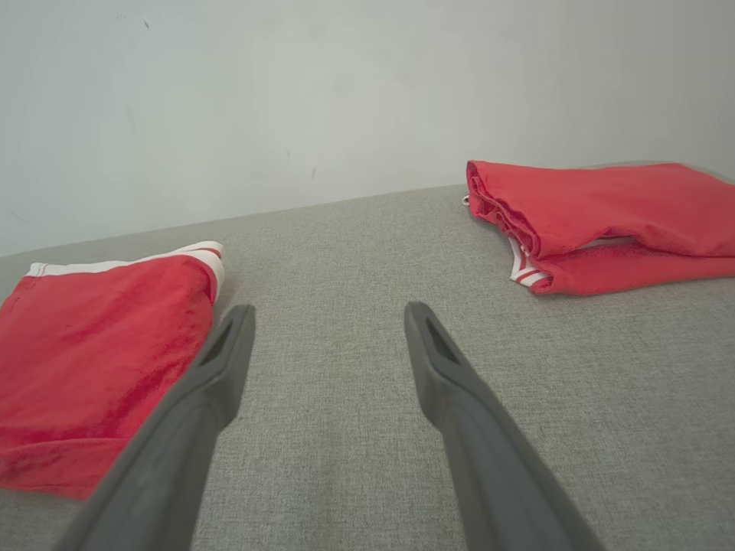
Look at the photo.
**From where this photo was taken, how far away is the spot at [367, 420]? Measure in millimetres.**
189 millimetres

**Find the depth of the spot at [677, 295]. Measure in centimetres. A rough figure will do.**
24 centimetres

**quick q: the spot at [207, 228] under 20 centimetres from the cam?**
no

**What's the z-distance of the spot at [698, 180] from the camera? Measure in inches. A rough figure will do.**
12 inches

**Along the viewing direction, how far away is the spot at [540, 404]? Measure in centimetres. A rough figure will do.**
19 centimetres

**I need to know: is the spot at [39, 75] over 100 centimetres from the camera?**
no

